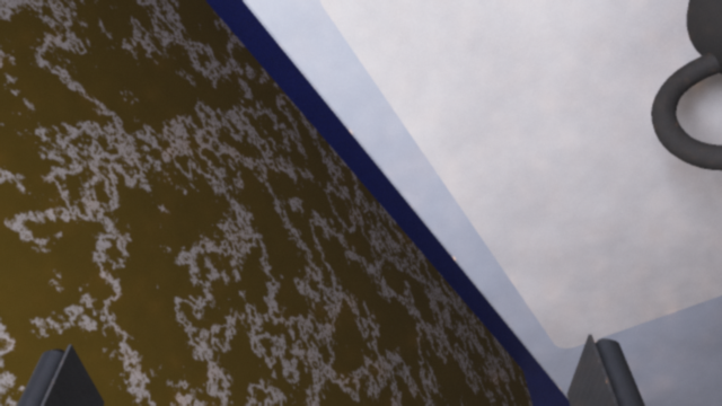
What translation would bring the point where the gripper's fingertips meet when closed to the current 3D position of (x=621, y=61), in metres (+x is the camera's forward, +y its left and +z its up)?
(0.152, -0.133, 0.106)

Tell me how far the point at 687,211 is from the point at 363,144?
0.655 ft

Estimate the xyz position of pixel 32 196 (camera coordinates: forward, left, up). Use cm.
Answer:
(52.2, 29.6, 0.6)

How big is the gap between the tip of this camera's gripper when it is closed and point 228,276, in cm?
61.0

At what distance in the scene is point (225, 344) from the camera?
65.5cm

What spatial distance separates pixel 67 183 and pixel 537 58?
0.470 meters

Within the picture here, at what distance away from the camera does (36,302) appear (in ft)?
1.568

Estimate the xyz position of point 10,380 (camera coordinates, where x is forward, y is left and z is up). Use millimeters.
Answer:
(431, 260, -132)

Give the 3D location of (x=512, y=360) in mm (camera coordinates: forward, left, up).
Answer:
(1723, -451, -468)

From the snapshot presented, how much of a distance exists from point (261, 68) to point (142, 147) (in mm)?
459

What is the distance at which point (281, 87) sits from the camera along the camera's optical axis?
1138mm

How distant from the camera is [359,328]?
0.958 meters

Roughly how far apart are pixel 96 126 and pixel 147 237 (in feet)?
0.443

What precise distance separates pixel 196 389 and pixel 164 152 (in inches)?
11.60

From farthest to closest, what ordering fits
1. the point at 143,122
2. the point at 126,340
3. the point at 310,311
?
the point at 310,311, the point at 143,122, the point at 126,340

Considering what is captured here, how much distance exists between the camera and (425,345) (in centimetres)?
117.8

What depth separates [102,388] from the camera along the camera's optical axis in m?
0.494

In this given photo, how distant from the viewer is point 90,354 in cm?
50.0

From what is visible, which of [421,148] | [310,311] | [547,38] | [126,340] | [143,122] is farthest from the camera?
[310,311]

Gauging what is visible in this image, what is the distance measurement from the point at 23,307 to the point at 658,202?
47.1 cm

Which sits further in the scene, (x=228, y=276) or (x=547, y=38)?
(x=228, y=276)

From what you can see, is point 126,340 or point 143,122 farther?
point 143,122

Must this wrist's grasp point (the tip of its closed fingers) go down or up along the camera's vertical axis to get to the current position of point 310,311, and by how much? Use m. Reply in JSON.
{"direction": "down", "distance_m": 0.122}

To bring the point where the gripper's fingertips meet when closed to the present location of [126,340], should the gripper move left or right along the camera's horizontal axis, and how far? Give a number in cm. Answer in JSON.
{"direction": "left", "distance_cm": 21.1}

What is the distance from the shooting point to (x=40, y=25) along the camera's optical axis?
632 millimetres

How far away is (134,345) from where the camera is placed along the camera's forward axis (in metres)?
0.545
